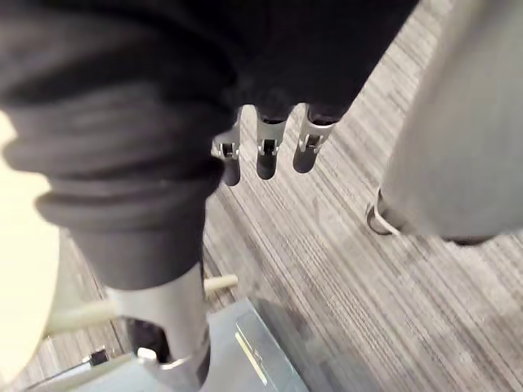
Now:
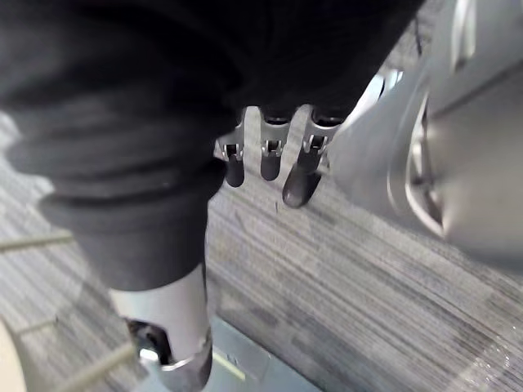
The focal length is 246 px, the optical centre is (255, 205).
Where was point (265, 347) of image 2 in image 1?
[288, 357]
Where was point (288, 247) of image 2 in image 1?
[358, 261]
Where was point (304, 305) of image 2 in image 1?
[352, 332]
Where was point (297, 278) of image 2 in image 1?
[355, 299]
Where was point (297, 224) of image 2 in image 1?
[379, 239]
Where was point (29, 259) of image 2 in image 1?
hidden
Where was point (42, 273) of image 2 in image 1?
hidden
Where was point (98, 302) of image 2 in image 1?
hidden
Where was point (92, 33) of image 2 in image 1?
on the gripper
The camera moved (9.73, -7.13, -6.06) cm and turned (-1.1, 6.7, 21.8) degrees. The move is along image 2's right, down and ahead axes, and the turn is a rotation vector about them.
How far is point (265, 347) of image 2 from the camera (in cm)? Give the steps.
In image 1: (288, 357)
Lens distortion: small
With the camera's turn undone = (288, 357) rotated by (1.1, -6.7, -21.8) degrees = (311, 331)
Shift in x = 311 - 265 = 46 px
Pixels from centre = 311 - 255 = 56 px
Depth = (focal length × move right - pixels from centre × move ahead) / shift = (246 × 9.73 - 56 × (-6.06)) / 46 = (2393.58 - (-339.36)) / 46 = 2732.94 / 46 = 59.4 cm
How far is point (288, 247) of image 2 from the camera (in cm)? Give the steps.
In image 1: (358, 261)
Lens distortion: small
With the camera's turn undone = (358, 261) rotated by (1.1, -6.7, -21.8) degrees = (338, 219)
Shift in x = 338 - 288 = 50 px
Pixels from centre = 338 - 255 = 83 px
Depth = (focal length × move right - pixels from centre × move ahead) / shift = (246 × 9.73 - 83 × (-6.06)) / 50 = (2393.58 - (-502.98)) / 50 = 2896.56 / 50 = 57.9 cm
